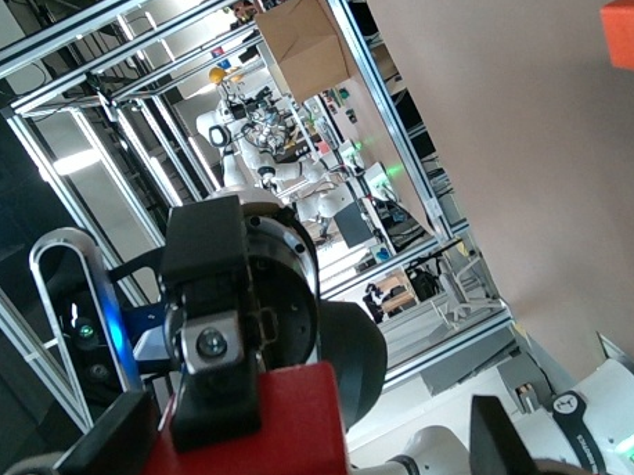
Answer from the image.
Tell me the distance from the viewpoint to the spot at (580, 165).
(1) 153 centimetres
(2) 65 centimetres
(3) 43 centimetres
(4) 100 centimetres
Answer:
(2) 65 centimetres
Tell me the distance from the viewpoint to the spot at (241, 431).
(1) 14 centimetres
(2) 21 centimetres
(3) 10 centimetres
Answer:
(1) 14 centimetres
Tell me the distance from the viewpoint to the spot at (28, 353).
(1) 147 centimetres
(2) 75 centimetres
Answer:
(1) 147 centimetres
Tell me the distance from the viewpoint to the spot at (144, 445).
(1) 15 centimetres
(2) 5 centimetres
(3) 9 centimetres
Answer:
(1) 15 centimetres
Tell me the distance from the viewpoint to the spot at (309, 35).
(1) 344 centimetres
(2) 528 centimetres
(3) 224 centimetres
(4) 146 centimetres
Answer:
(3) 224 centimetres
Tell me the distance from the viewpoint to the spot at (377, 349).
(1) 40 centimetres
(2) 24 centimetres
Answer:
(1) 40 centimetres
